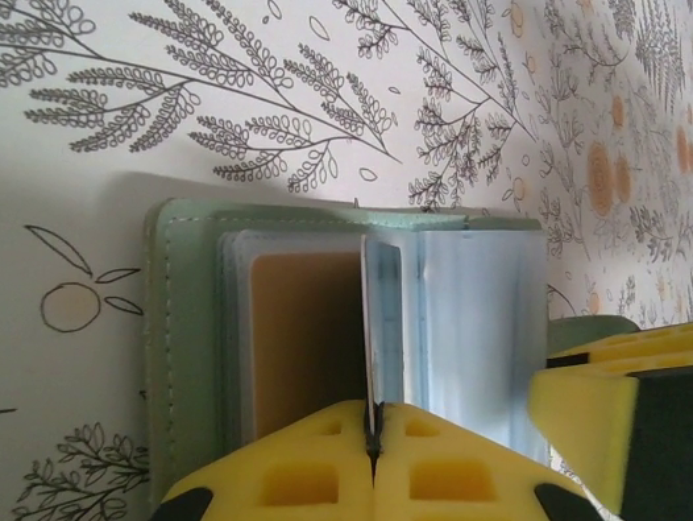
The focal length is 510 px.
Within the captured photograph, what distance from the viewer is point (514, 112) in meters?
0.19

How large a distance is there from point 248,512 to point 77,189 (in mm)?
56

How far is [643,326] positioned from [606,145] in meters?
0.12

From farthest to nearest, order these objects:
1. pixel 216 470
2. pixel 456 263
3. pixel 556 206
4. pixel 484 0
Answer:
pixel 556 206 → pixel 484 0 → pixel 456 263 → pixel 216 470

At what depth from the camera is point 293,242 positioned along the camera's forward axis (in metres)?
0.11

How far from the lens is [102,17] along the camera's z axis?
0.278ft

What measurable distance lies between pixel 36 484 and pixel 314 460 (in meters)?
0.04

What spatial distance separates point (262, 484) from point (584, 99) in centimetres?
24.7

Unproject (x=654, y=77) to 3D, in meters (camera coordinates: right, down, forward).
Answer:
(0.222, -0.132, 0.355)

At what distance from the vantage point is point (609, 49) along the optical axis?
11.04 inches

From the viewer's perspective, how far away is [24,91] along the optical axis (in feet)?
0.25

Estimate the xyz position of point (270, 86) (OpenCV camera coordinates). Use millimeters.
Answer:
(-16, -38, 110)

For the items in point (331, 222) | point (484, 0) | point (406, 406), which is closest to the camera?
point (406, 406)

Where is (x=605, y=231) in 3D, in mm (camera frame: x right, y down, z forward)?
(137, -15, 266)

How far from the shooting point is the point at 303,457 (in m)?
0.07

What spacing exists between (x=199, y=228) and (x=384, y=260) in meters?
0.05

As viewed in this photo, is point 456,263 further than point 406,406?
Yes

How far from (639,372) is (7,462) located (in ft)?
0.44

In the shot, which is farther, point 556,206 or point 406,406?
point 556,206

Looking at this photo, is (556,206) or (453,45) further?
(556,206)

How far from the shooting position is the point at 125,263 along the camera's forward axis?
88mm

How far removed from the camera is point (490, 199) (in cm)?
17.8

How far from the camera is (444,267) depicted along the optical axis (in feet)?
0.49
